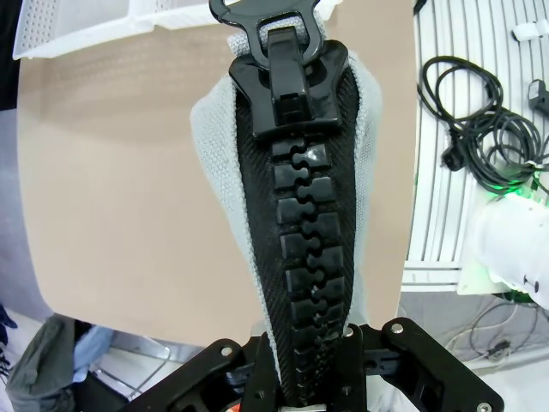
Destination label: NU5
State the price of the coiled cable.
Can't tell from the photo.
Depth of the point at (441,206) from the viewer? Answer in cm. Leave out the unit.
47.1
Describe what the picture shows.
A gripper at the bottom edge is at a pale fabric item with an oversized black zipper above a tan tabletop, with a coiled black cable on a ridged metallic surface to the right.
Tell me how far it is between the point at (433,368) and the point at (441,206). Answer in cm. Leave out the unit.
45.9
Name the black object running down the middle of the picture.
It is a very large, chunky zipper.
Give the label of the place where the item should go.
The item should go to NU5.
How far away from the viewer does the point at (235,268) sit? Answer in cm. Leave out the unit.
38.6
